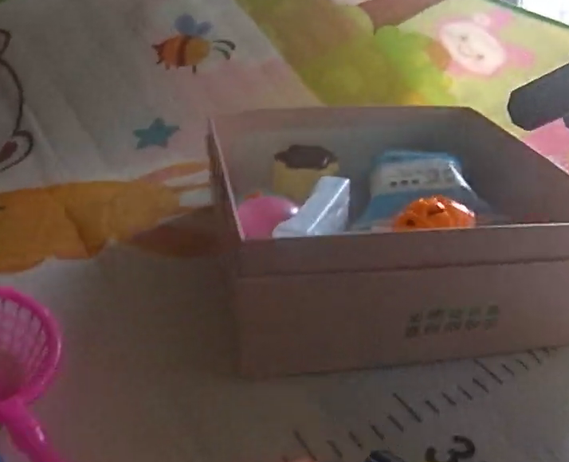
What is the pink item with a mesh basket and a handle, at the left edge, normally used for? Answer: Scooping or catching things
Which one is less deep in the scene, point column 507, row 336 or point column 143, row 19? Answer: point column 507, row 336
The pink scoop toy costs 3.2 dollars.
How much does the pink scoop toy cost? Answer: 3.2 dollars
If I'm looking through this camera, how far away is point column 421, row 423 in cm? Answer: 23.7cm
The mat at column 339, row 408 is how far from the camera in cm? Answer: 24.4cm
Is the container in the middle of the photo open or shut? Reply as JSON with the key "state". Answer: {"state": "open"}
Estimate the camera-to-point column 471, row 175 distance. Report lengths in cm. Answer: 42.4cm
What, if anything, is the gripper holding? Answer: Nothing
